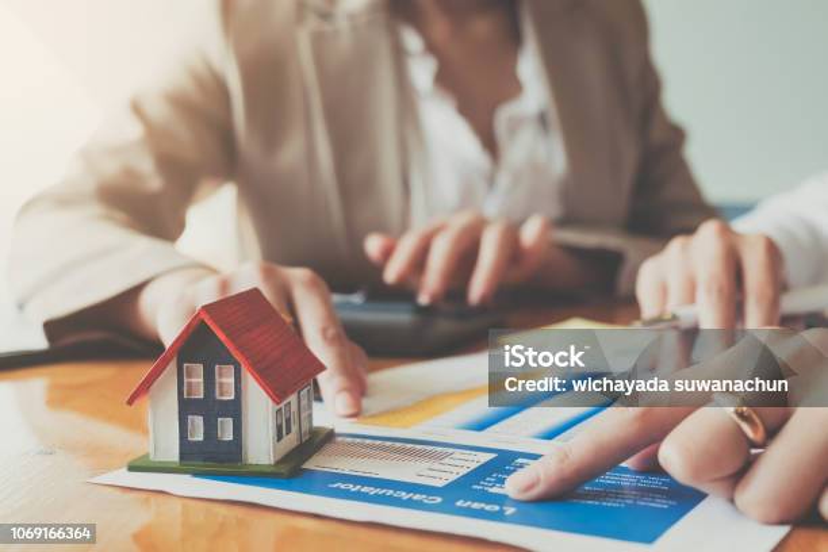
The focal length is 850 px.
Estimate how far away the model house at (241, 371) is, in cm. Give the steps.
Opposite edges: (126, 398), (313, 398)
True size ≈ 8.7 cm
Size in the image = 313 - 126 = 187 px
Distance from the camera = focal length · true size / size in the image = 850 · 8.7 / 187 = 39.5 cm
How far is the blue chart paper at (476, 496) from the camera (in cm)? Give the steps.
Opposite edges: (202, 477), (650, 543)
True size ≈ 19.2 cm
Size in the image = √((650 - 202)² + (543 - 477)²) = 453 px
Distance from the camera = focal length · true size / size in the image = 850 · 19.2 / 453 = 36.0 cm
